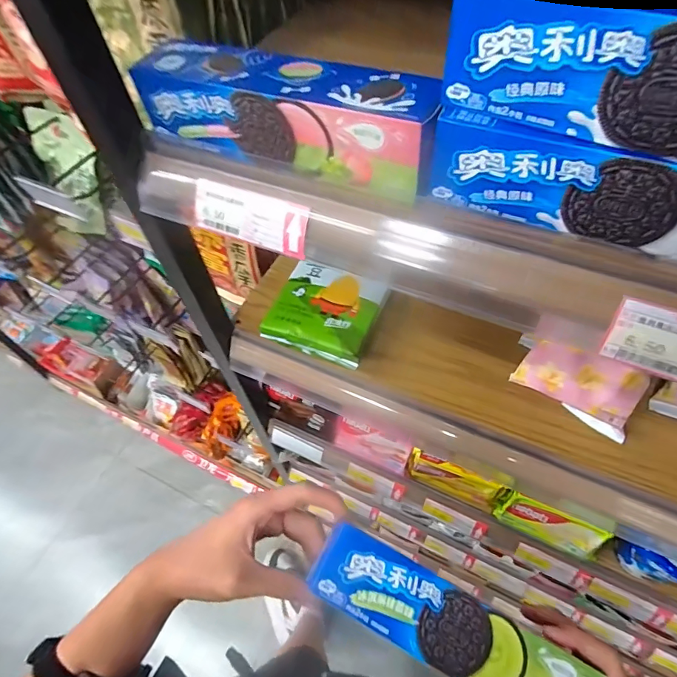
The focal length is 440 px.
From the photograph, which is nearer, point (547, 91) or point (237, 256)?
point (547, 91)

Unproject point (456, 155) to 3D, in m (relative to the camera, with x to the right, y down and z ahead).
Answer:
(0.066, -0.102, 0.244)

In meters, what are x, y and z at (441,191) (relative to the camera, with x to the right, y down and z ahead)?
(0.062, -0.089, 0.267)

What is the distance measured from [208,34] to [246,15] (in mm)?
53

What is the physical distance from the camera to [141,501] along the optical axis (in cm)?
169.1

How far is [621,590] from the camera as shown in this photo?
1.921 ft

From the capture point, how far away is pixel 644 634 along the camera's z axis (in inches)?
27.93

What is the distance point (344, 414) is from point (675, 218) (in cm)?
51.6

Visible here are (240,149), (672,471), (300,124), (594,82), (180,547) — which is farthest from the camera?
(672,471)

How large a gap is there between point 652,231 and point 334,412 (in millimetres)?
518

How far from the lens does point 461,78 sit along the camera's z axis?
0.224 metres

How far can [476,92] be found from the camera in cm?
22.4

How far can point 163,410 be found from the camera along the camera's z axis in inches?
58.06

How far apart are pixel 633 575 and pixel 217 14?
792 mm

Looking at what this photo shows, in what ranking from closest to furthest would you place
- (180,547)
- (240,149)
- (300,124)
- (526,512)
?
1. (300,124)
2. (240,149)
3. (180,547)
4. (526,512)

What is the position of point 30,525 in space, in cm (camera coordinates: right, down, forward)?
(-115.0, 70.0, 164.3)

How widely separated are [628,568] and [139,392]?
1.421 meters

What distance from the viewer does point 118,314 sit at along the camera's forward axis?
1049 mm

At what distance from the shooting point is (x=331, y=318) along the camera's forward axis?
1.556 feet

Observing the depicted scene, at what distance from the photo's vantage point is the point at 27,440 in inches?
67.70

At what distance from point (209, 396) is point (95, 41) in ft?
3.988

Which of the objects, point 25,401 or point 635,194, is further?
point 25,401
